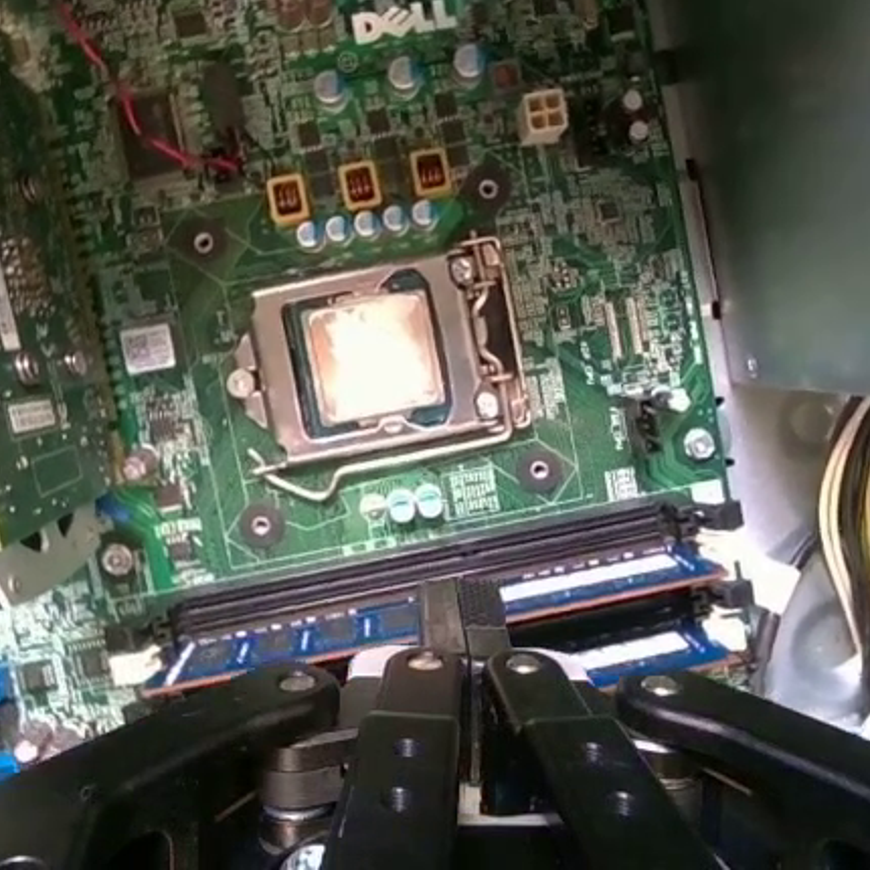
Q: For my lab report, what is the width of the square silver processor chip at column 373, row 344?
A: 3.3 centimetres
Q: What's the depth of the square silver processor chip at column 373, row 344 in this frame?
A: 20.5 centimetres
